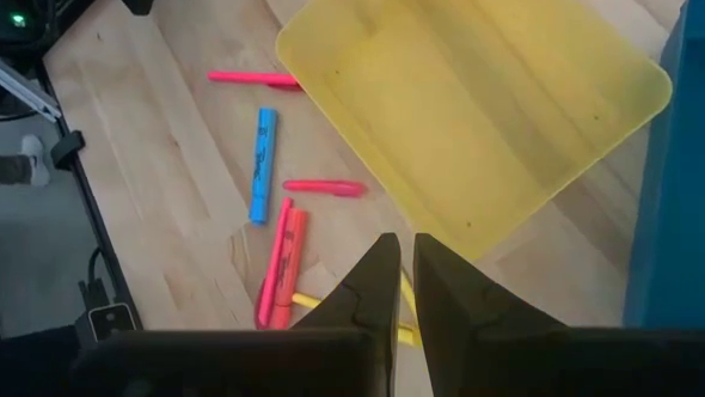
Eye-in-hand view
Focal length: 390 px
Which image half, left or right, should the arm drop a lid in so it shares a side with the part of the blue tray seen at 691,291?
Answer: right
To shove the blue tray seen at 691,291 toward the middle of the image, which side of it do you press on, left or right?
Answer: right
